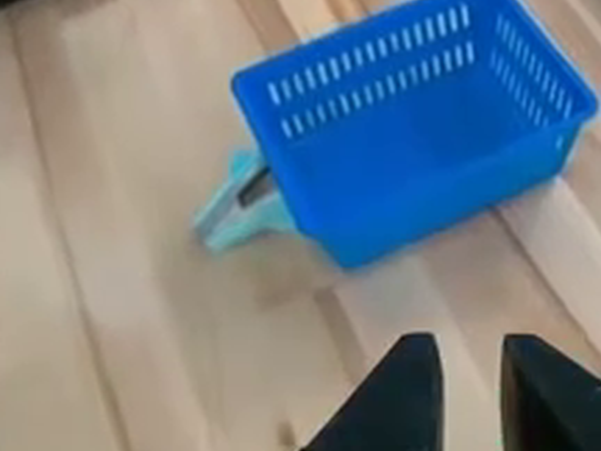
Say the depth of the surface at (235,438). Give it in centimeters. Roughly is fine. It's 42 cm away.
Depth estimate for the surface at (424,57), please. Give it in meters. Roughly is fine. I'd say 0.50 m.
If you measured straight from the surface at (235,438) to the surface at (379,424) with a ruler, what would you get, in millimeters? I get 354 mm.
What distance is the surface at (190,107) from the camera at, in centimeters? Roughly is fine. I'd say 55 cm.
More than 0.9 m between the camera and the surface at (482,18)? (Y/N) N.
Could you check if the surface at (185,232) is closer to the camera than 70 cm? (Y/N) Y.
